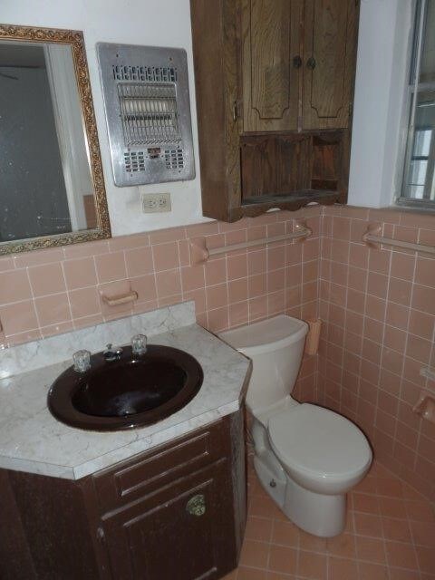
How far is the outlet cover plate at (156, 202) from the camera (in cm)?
143.5
